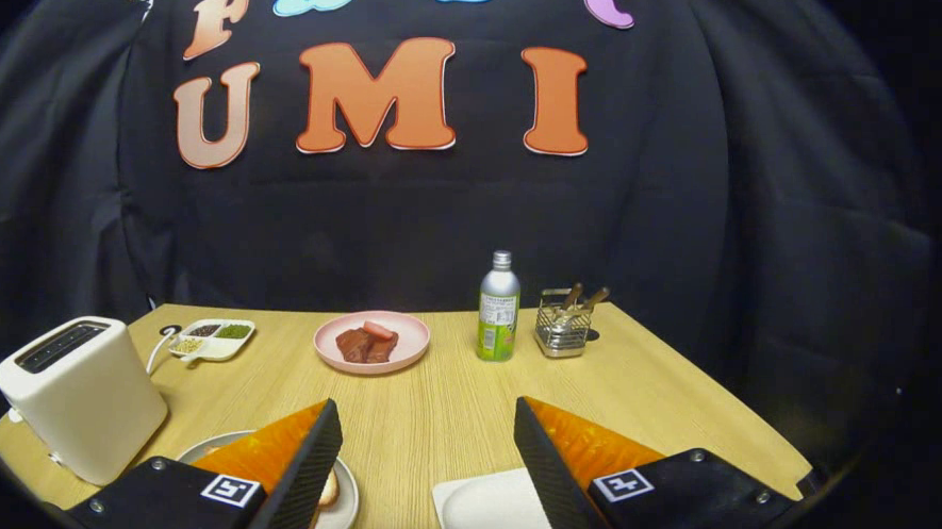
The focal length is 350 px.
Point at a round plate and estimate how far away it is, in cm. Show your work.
Position in the image: (411, 330)
Endpoints: (314, 342), (428, 342)
Span in the image = 428 - 314 = 114 px
True span ≈ 20.1 cm
Depth = focal length · true span / span in the image = 350 · 20.1 / 114 = 61.7 cm
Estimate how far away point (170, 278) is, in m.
0.89
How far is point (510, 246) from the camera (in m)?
0.78
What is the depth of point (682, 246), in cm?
68.2
